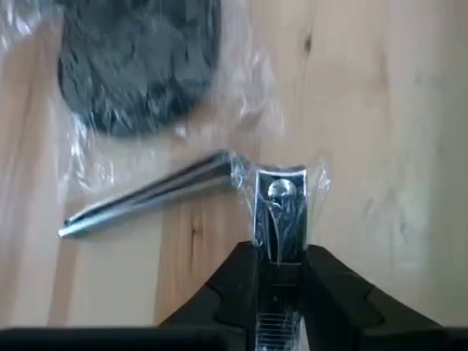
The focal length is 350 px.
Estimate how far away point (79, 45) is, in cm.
15.5
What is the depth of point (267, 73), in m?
0.15
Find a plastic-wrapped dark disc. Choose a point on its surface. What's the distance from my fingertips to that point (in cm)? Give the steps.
Where the fingertips would meet: pixel (279, 256), depth ≈ 10.9 cm
Plastic-wrapped dark disc: pixel (138, 58), depth ≈ 15.1 cm
Forward = object depth - fingertip depth = 15.1 - 10.9 = 4.2 cm
Right of the fingertips ≈ -5.7 cm
Down from the fingertips ≈ -7.9 cm
Straight-line distance = sqrt(forward^2 + right^2 + down^2) = sqrt(4.2^2 + (-5.7)^2 + (-7.9)^2) = 10.6 cm
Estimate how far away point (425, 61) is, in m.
0.14
